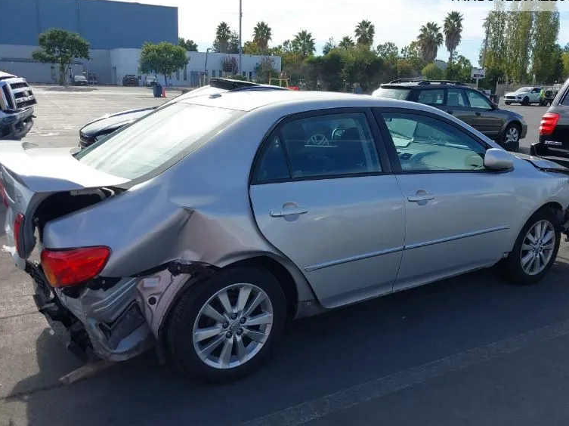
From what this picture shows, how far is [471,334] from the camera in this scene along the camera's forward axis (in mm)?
3878

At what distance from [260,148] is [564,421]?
2294mm

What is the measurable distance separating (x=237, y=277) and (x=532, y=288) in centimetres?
297

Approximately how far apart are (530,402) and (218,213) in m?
2.10

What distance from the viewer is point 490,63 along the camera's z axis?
2441 inches

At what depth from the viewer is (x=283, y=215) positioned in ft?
10.3

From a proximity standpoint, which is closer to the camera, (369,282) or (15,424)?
(15,424)

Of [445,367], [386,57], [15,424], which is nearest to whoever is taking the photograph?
[15,424]

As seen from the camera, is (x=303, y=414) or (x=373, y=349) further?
(x=373, y=349)

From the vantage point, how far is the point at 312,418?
2.93 m

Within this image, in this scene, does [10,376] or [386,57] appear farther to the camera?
[386,57]

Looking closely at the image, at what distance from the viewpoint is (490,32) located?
61.0 meters

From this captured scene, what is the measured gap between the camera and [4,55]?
72949mm

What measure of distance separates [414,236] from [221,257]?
4.81ft

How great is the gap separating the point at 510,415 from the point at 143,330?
6.88 feet

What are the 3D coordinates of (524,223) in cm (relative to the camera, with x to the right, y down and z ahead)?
(200, 9, 442)

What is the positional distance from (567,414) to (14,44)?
280 ft

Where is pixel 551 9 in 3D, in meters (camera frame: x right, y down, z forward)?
(28.90, -22.00, 57.15)

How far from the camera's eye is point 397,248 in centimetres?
366

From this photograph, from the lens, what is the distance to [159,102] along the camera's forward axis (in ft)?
108

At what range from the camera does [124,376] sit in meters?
3.33

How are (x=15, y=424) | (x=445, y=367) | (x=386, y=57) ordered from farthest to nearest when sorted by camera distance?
1. (x=386, y=57)
2. (x=445, y=367)
3. (x=15, y=424)

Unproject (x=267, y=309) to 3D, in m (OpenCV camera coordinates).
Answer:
(-0.10, 0.59, 3.27)
